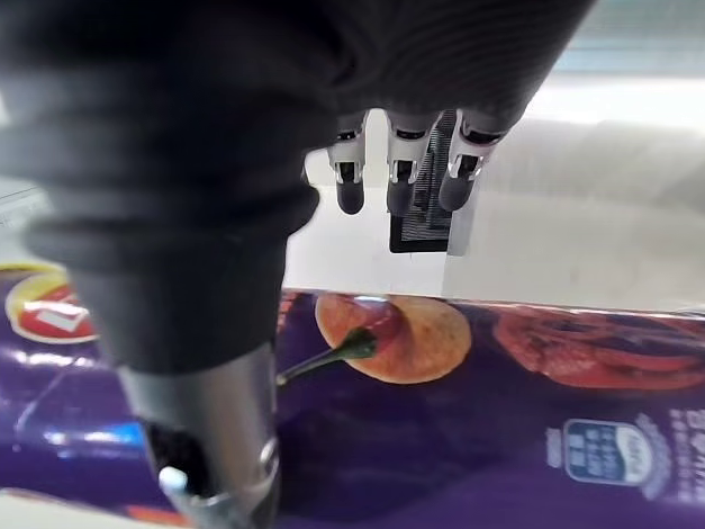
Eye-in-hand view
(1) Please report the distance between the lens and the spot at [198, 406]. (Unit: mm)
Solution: 62
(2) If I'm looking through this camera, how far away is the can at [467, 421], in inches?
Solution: 3.2
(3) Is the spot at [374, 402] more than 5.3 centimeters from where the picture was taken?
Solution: yes
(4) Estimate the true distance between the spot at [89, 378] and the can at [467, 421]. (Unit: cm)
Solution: 10.0
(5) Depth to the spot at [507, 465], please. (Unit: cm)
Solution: 7.8
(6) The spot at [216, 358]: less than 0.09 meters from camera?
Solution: yes
